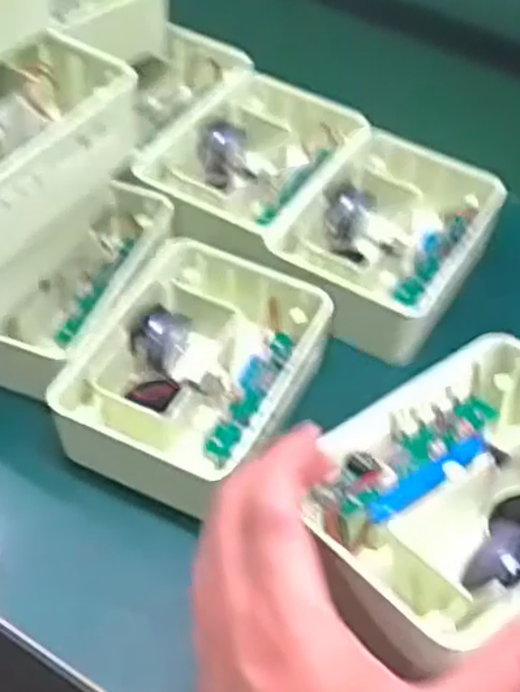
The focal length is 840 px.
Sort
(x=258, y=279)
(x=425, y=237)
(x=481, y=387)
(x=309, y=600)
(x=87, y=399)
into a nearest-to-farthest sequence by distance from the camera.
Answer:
(x=309, y=600), (x=481, y=387), (x=87, y=399), (x=258, y=279), (x=425, y=237)

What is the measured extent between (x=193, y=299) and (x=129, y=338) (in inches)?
1.98

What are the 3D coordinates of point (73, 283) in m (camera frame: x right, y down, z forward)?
(-0.114, -0.038, 0.515)

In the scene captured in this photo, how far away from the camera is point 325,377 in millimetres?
516

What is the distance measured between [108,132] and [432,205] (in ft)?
0.755

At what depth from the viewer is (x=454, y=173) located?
1.830 ft

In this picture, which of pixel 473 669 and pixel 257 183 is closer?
pixel 473 669

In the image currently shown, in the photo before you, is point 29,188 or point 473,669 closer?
point 473,669

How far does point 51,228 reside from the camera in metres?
0.451

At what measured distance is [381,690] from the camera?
26.7 centimetres

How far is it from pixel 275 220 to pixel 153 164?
0.094 m

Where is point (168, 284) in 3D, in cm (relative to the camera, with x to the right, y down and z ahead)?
(-5.3, -3.6, 49.5)

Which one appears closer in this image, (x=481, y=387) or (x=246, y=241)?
(x=481, y=387)

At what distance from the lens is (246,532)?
287 mm

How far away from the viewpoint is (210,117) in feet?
1.954

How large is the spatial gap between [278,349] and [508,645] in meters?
0.239

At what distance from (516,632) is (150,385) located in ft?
0.843

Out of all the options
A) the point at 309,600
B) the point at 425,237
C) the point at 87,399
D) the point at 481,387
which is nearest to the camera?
the point at 309,600

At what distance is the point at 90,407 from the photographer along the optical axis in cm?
44.6

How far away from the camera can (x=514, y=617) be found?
280mm

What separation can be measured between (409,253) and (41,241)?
0.772ft

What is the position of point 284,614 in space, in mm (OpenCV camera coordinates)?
(8, 86, 264)

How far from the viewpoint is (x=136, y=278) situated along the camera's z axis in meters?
0.485
